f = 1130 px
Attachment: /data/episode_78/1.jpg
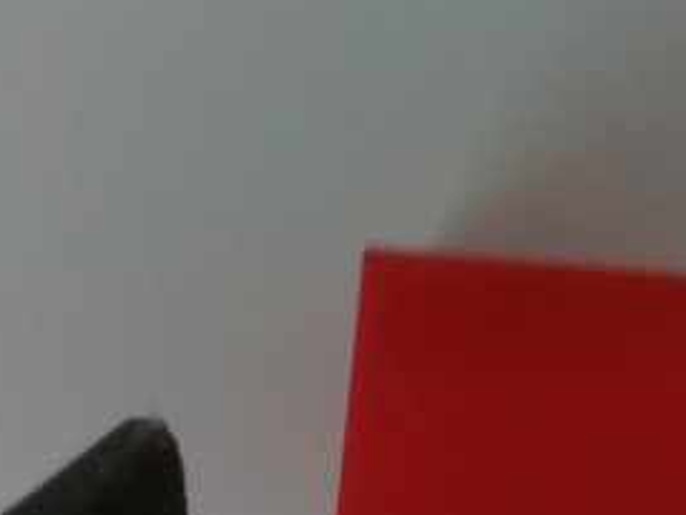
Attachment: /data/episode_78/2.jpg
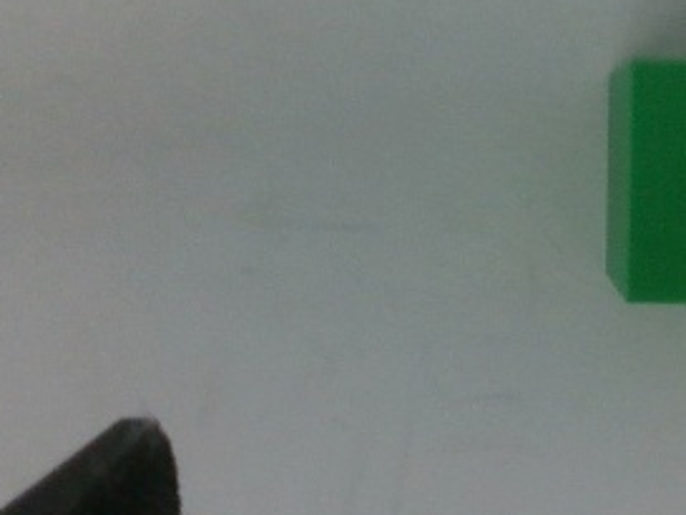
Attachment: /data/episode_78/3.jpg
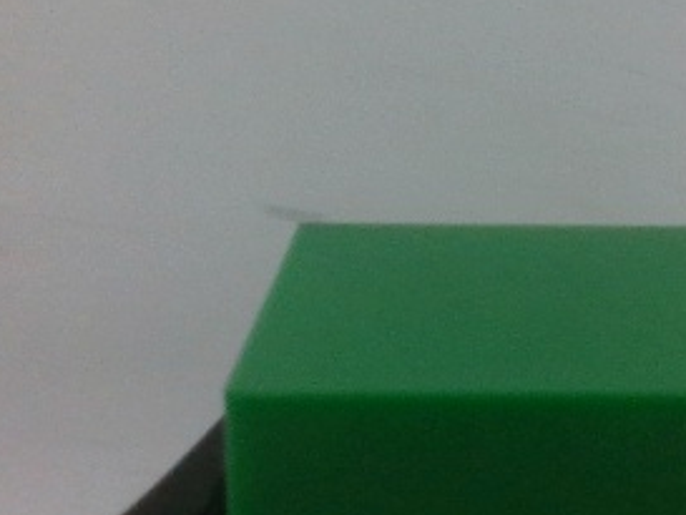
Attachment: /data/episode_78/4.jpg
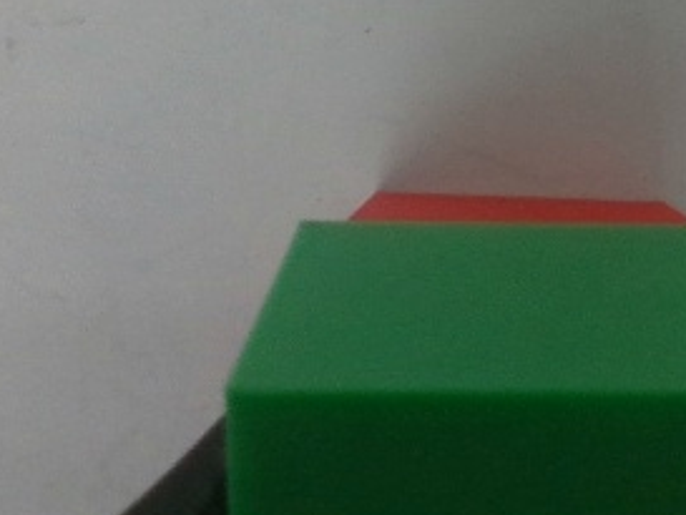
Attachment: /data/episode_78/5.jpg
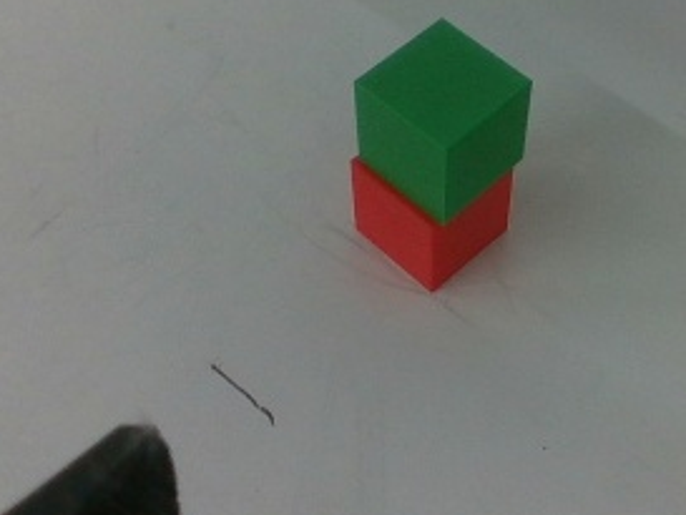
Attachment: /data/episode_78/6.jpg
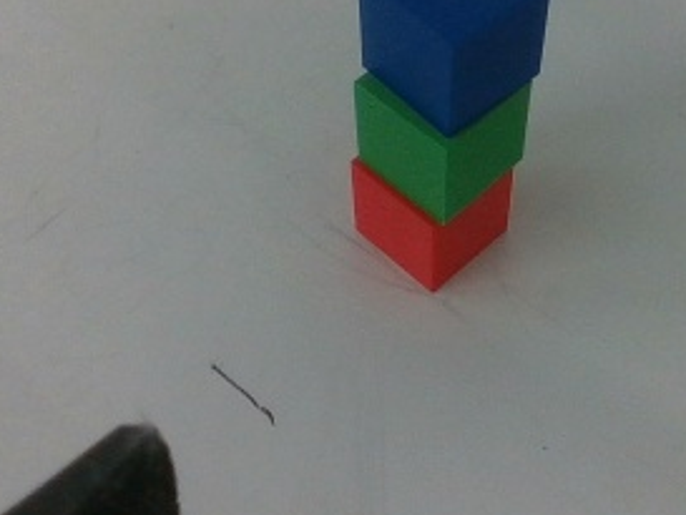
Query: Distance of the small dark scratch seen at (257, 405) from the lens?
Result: About 48.1 cm
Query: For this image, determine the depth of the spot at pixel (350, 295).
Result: About 50.6 cm
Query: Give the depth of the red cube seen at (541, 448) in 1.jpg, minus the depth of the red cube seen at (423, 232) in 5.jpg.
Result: -33.2 cm
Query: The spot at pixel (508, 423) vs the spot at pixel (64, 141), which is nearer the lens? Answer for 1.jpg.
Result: The spot at pixel (508, 423)
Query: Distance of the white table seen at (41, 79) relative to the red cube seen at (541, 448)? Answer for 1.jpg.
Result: About 11.0 cm
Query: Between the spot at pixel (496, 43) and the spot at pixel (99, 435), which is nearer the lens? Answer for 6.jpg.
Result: The spot at pixel (496, 43)
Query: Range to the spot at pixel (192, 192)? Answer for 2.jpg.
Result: About 28.3 cm
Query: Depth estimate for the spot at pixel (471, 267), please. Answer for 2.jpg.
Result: About 27.6 cm
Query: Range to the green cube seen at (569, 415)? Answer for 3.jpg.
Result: About 10.1 cm
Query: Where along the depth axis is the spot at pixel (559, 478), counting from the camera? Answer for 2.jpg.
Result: About 28.0 cm
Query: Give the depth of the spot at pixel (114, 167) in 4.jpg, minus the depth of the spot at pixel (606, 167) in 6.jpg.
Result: -33.9 cm
